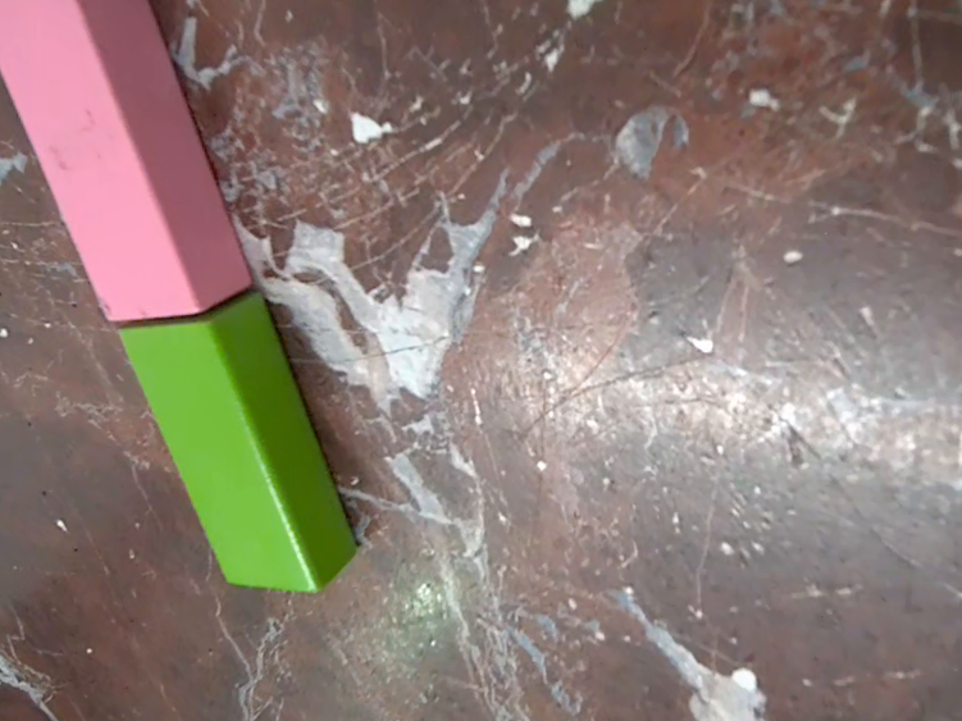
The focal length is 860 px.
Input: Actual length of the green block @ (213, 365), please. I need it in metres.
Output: 0.060 m
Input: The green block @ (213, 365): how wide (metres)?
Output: 0.031 m
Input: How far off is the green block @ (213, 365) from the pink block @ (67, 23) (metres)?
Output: 0.062 m
